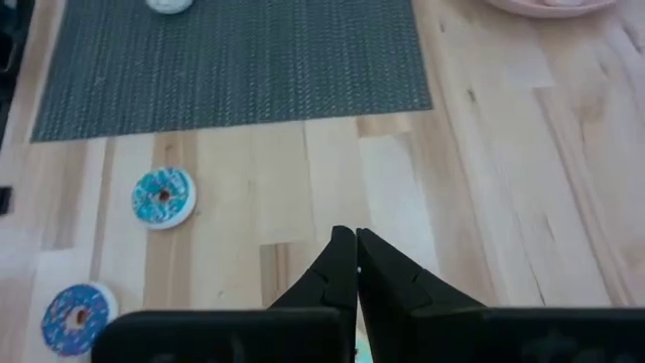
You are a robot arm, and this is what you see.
(1) With the gripper opened to 7 cm, will the blue-iced donut seen at <164, 198> fit between the fingers?
Solution: Yes.
(2) what is distance of the blue-iced donut seen at <164, 198> to the camera
Answer in centimetres. Just the number.
Solution: 25.0
